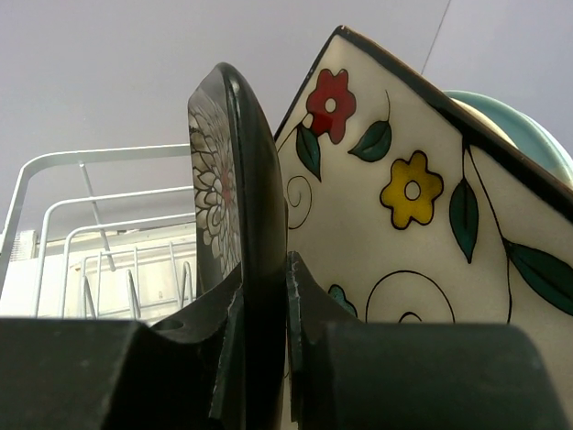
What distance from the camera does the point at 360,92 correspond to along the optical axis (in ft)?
0.622

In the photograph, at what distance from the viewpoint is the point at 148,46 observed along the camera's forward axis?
0.286m

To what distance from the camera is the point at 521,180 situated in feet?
0.371

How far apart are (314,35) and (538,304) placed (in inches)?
11.53

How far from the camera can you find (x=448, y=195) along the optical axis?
0.456 feet

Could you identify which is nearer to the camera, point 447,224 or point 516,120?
point 447,224

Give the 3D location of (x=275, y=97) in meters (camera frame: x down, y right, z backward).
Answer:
(-0.116, -0.011, -0.356)

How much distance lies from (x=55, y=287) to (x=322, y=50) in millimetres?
290

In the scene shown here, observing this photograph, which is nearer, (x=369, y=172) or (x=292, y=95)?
(x=369, y=172)

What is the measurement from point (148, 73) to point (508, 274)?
29.8 cm

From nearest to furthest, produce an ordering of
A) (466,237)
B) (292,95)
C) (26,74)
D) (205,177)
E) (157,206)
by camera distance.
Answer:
(466,237) < (205,177) < (26,74) < (292,95) < (157,206)

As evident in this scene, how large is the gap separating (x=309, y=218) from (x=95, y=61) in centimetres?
21.4

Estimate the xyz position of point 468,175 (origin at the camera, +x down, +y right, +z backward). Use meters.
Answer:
(-0.014, 0.067, -0.131)

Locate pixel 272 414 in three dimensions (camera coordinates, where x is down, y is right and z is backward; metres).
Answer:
(0.061, -0.004, -0.108)

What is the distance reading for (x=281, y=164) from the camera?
244mm

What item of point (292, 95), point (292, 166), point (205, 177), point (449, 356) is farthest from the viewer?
point (292, 95)

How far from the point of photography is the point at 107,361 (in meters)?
0.033

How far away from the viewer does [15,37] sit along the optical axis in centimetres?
25.4

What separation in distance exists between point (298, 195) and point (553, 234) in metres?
0.146

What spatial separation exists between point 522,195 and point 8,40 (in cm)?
32.8

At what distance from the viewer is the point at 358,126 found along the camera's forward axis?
19.2 cm

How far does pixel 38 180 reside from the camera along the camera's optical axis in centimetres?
33.4

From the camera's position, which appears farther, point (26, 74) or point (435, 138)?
point (26, 74)
